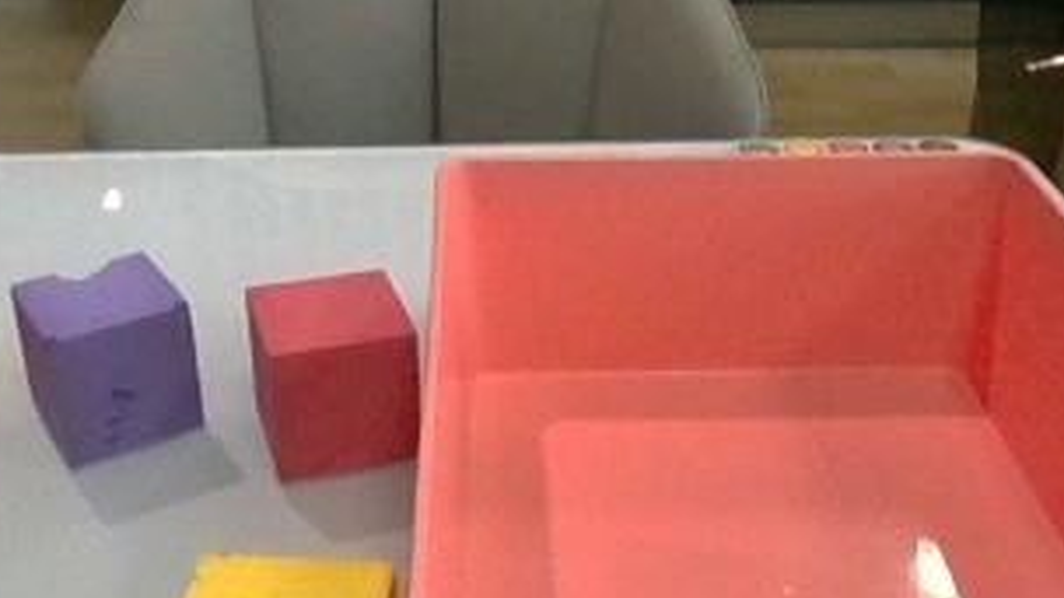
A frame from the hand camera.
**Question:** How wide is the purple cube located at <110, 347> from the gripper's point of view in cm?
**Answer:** Approx. 7.2cm

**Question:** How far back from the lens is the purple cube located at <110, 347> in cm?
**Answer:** Approx. 56.1cm

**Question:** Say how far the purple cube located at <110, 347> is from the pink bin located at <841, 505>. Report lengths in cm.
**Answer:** Approx. 29.6cm

